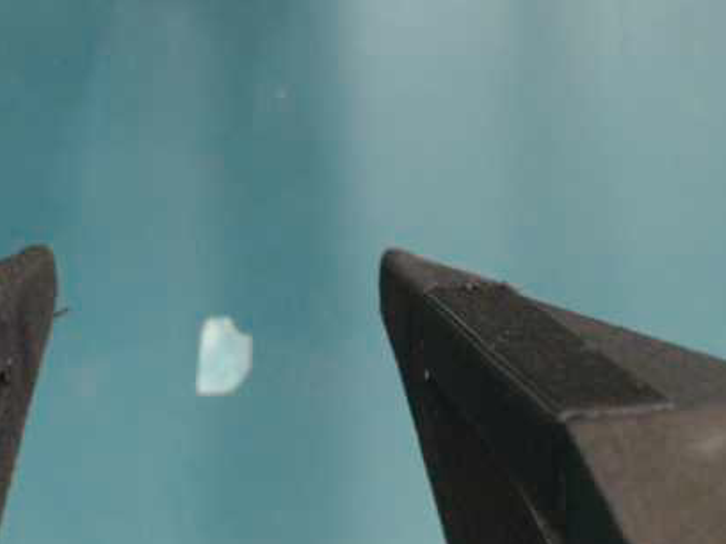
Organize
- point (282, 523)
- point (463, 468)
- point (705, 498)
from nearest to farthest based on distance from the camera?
point (705, 498) < point (463, 468) < point (282, 523)

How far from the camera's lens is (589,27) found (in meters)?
0.257

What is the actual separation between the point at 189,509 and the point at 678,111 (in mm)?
136

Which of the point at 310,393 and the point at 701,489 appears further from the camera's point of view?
the point at 310,393

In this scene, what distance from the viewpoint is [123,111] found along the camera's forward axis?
0.238 meters

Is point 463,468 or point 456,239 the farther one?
point 456,239

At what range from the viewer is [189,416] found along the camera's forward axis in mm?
227

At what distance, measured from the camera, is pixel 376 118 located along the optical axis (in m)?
0.244

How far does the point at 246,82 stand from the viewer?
0.796 ft

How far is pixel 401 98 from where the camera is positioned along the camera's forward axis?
24.6 centimetres

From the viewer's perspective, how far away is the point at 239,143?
239mm

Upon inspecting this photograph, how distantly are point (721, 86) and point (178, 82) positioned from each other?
12.1cm

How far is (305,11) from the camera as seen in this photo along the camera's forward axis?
9.82 inches

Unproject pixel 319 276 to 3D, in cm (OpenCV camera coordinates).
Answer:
(-0.9, 0.1, 23.6)

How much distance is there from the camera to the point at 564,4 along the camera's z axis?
0.258 meters

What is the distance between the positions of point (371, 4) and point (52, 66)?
7.2 cm

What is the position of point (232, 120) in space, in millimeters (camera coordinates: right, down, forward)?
(-28, -33, 240)

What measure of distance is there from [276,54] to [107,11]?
0.127 ft

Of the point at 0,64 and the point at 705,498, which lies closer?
the point at 705,498

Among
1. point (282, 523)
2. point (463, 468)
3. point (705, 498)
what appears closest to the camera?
point (705, 498)

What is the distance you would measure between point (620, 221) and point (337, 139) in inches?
2.47

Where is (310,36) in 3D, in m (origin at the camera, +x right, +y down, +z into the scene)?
(-0.011, -0.052, 0.248)
